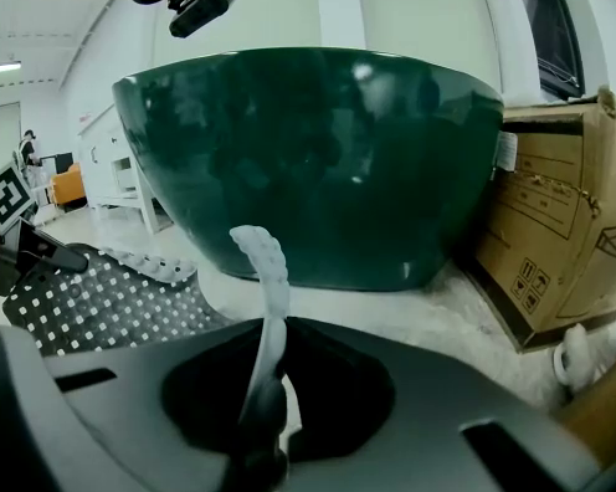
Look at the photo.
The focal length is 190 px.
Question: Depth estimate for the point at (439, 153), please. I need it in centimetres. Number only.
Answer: 24.9

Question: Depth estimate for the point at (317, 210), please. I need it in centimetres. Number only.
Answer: 32.9

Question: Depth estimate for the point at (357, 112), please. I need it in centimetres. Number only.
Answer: 21.4

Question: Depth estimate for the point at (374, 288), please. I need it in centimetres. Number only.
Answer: 48.9

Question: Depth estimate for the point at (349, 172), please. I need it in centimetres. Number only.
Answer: 27.6

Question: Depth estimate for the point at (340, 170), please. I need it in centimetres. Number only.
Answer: 27.5

